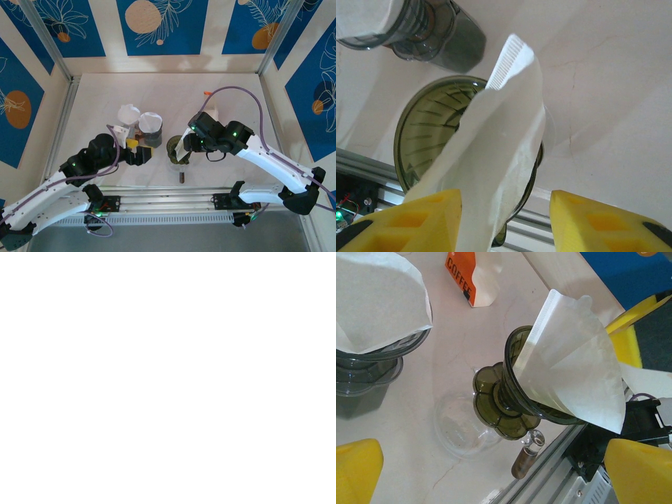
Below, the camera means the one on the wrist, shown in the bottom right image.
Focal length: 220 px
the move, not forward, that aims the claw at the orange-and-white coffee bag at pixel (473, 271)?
3.8 cm left and 5.3 cm up should do it.

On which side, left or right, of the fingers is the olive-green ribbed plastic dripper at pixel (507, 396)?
The answer is right.

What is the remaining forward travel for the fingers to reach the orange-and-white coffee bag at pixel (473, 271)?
Around 40.5 cm forward.

